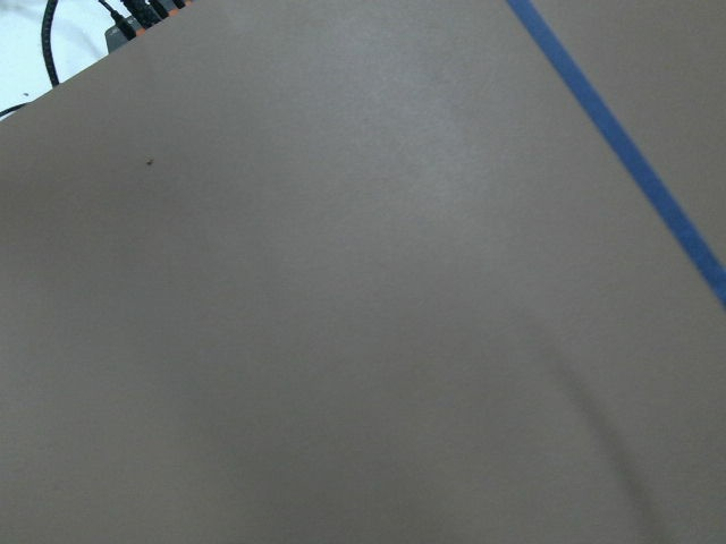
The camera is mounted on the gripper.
### Any idea how far the surface at x=45, y=333 is from the surface at x=653, y=49? I need it in millimeters. Reply in plain English.
Around 349 mm.

### Any idea how far the surface at x=361, y=525 is from the surface at x=86, y=221? I need it in millimeters. Reply in plain English.
Around 217 mm.

### Any idea how far the surface at x=682, y=130 is from the surface at x=650, y=479? I need it in millimeters. Reply in plain English.
Around 162 mm.

### In this picture, how far from the camera is the surface at x=361, y=525? I need it in millimeters. Reply in plain English.
That's 234 mm.

### Is the surface at x=650, y=479 out past 100 mm from the camera?
Yes

### Checking: how far is the surface at x=45, y=333 from my camera right now? I need it in millimeters. Reply in plain English.
Maybe 282 mm.

### From where the camera sits, does the surface at x=86, y=221 lie nearer than the surface at x=682, y=130?
No

